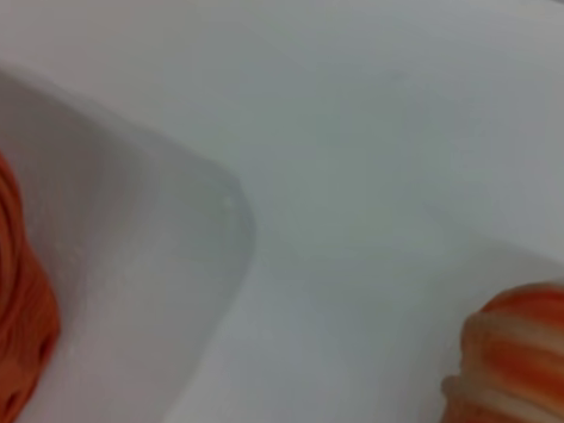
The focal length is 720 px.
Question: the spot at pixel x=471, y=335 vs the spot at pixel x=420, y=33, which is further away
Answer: spot at pixel x=420, y=33

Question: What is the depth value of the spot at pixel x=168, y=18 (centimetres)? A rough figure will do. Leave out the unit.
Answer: 30

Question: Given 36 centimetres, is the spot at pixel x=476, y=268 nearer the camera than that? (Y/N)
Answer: Y

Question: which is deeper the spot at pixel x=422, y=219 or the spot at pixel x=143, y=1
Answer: spot at pixel x=143, y=1

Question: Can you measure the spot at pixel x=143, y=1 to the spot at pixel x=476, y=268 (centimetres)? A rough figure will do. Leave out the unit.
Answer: 18

